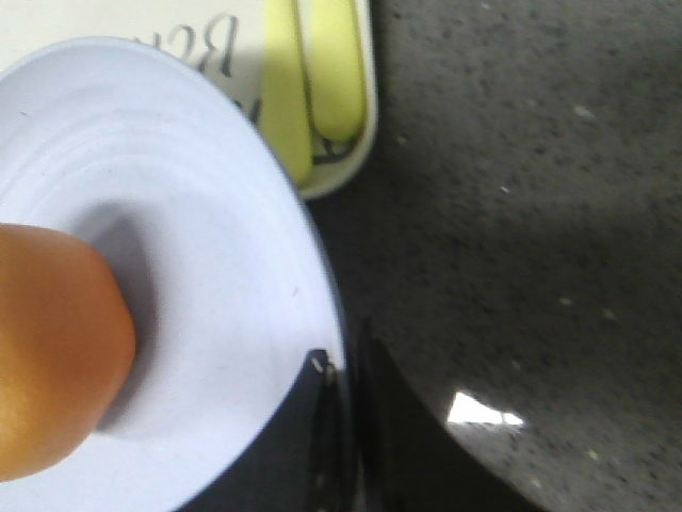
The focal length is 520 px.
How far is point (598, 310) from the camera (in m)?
0.184
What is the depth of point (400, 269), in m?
0.206
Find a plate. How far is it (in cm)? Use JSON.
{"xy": [129, 155], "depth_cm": 17.0}
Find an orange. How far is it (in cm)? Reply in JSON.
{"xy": [67, 331], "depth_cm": 14.3}
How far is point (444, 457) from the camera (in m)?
0.073
